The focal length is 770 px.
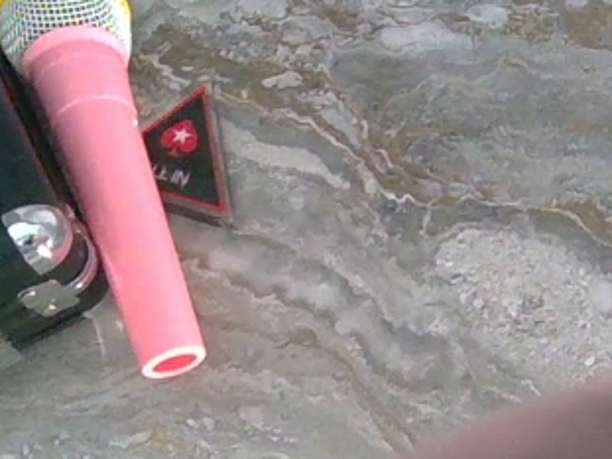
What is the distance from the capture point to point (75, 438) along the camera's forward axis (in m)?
0.28

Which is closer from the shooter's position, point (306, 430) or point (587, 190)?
point (306, 430)

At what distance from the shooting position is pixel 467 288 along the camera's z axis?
0.29 meters

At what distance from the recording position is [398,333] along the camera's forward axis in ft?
0.93

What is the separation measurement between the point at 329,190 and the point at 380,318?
58 millimetres

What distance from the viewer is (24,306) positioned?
26.0cm

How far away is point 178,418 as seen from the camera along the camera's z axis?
0.911 ft

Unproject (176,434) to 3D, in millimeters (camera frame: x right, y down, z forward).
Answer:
(-46, 73, 275)

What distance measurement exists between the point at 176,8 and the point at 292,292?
146mm

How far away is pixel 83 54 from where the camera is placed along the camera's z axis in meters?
0.30

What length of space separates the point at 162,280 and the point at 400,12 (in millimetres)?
164

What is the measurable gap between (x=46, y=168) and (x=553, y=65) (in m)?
0.20

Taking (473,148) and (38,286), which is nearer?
(38,286)

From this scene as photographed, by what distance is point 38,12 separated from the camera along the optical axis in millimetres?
303

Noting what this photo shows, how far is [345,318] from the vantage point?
0.943 feet

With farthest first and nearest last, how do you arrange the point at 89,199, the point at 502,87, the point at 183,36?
the point at 183,36 > the point at 502,87 > the point at 89,199

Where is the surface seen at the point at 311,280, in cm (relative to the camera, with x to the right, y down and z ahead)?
(0.3, 2.0, 29.6)

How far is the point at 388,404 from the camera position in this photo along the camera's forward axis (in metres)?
0.27

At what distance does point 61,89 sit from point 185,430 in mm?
130

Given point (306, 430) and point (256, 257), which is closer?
point (306, 430)

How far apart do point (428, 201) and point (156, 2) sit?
155 millimetres

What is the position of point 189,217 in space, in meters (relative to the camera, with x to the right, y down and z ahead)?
(-0.045, -0.004, 0.313)

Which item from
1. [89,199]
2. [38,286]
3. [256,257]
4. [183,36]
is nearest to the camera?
[38,286]
